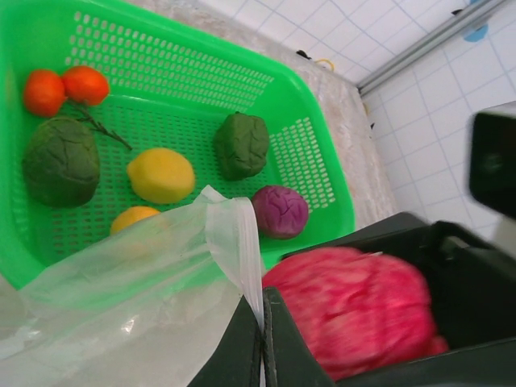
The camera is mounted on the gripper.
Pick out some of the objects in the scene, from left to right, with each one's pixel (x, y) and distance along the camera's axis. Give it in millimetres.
- orange fruit: [43, 94], 273 mm
- dark green vegetable: [60, 160], 244 mm
- orange fruit: [85, 85], 298 mm
- orange fruit: [133, 214], 274 mm
- yellow lemon: [158, 176], 307 mm
- green plastic basket: [173, 84], 374 mm
- dark green vegetable: [242, 143], 388 mm
- purple cabbage: [281, 212], 372 mm
- black plastic container: [472, 284], 131 mm

